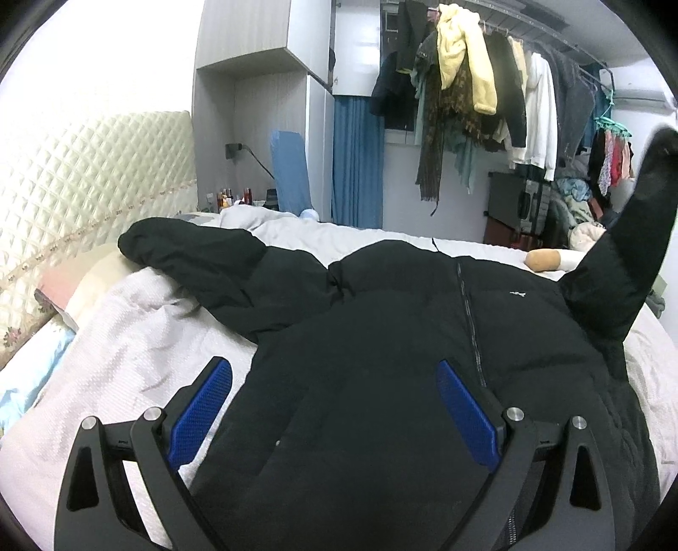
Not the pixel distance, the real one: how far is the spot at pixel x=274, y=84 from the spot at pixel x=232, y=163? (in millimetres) Roughly 531 millimetres in a straight line.
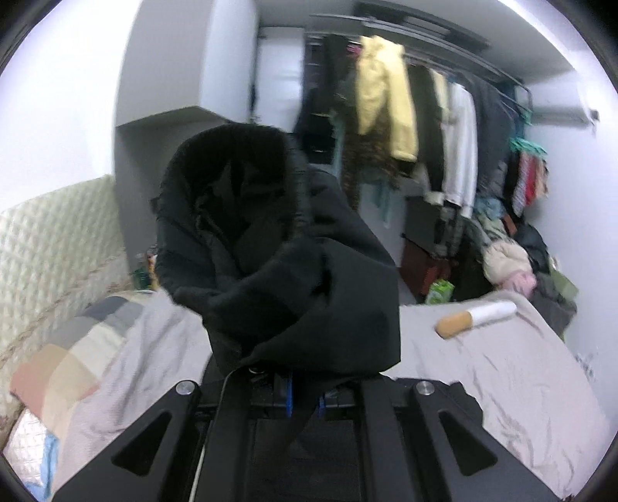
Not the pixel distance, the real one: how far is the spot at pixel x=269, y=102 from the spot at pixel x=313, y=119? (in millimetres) Roughly 551 millimetres in a straight line.
